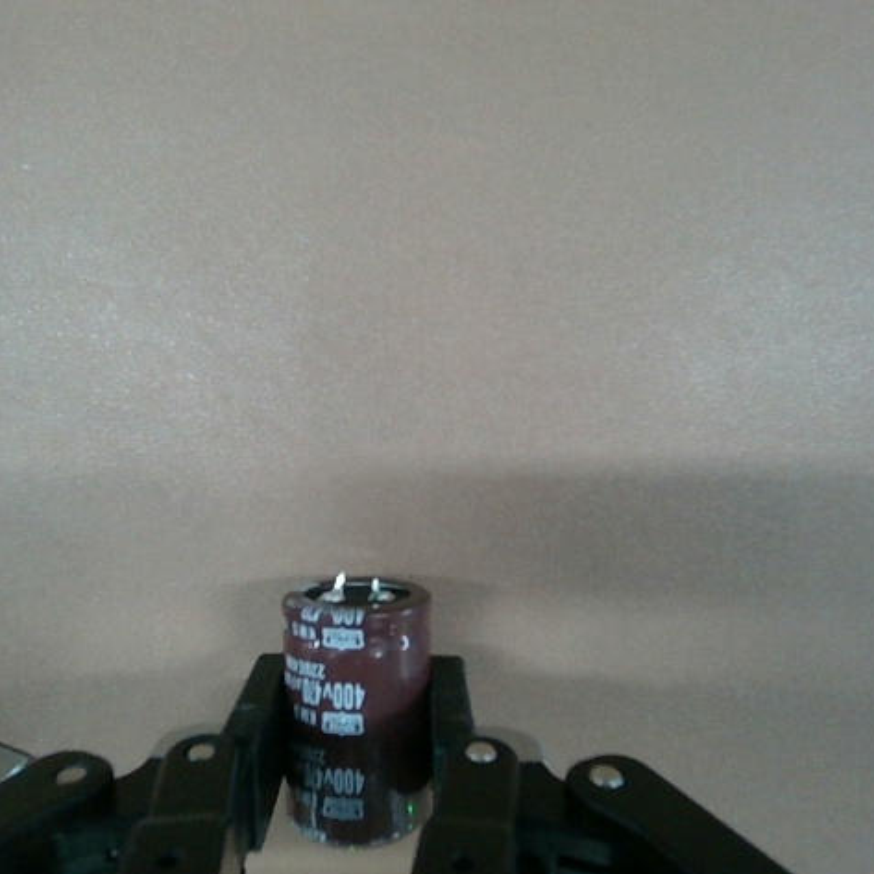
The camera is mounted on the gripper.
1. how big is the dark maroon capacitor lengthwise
It comes to about 5.1 cm.
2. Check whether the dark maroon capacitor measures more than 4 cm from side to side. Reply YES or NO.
NO
